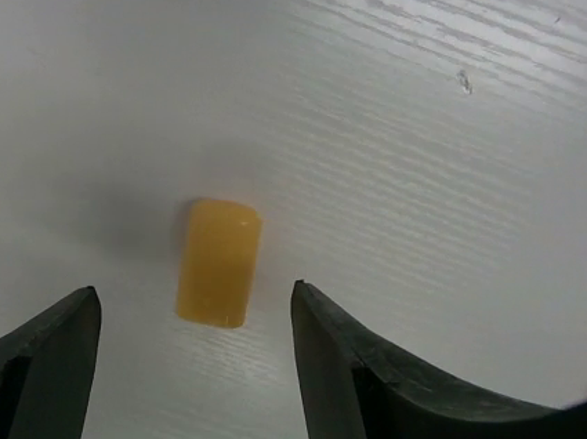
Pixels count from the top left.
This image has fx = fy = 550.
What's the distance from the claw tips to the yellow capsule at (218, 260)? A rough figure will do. 3 cm
